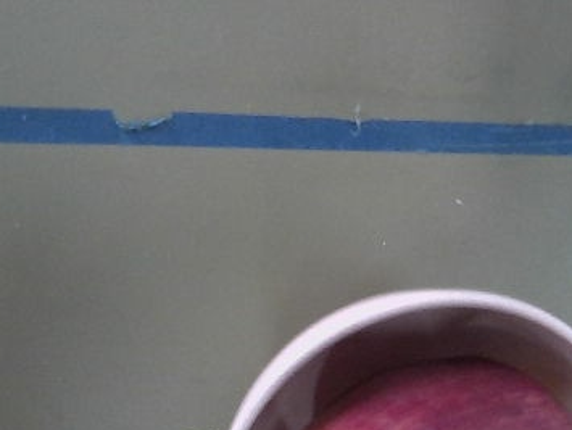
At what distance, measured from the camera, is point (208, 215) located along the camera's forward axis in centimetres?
23.0

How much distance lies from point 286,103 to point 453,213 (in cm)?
6.3

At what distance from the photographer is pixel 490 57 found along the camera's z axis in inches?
9.33

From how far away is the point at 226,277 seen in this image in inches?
9.14

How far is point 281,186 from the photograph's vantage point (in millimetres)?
232

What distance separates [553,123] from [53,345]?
0.170 metres

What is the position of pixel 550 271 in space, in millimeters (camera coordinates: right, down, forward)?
(88, 19, 244)

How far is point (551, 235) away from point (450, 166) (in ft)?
0.140

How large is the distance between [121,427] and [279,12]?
5.24 inches

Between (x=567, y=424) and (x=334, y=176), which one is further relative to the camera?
(x=334, y=176)

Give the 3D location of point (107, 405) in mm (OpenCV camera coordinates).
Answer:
(-54, 57, 231)

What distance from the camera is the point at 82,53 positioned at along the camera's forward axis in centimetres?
22.4

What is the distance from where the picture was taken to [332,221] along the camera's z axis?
9.24 inches

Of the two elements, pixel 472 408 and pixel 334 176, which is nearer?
pixel 472 408

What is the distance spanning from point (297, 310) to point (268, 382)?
31mm

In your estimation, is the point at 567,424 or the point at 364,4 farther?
the point at 364,4

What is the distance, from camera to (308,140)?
9.14 inches

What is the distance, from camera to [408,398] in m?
0.191

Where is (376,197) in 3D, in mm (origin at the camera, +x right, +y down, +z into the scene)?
(28, -6, 236)

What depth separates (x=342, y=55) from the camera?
0.761ft

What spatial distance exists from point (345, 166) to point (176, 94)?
0.177 feet
